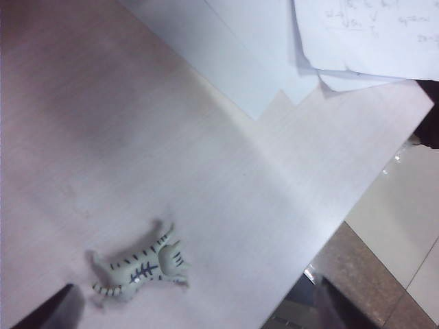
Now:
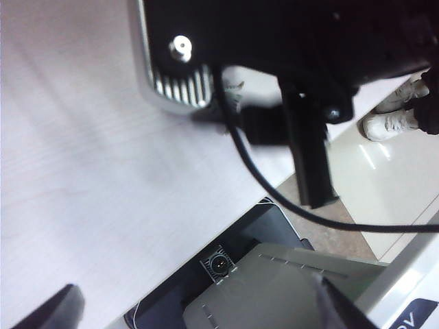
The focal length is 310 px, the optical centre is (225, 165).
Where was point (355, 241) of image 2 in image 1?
[377, 273]
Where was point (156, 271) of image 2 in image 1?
out of view
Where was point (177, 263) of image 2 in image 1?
out of view
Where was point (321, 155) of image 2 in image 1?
moved
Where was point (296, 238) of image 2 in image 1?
[312, 285]
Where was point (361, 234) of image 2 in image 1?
[382, 263]
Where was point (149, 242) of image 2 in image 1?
out of view
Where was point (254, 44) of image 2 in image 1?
moved
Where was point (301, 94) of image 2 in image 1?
moved
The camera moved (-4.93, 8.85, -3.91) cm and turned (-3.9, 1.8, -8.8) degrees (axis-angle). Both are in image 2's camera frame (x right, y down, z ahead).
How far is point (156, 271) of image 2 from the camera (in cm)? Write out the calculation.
Match in image 1: out of view, so can't triangulate
Estimated depth ≈ 22.3 cm
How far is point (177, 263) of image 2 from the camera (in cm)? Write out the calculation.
Match in image 1: out of view, so can't triangulate
Estimated depth ≈ 22.8 cm
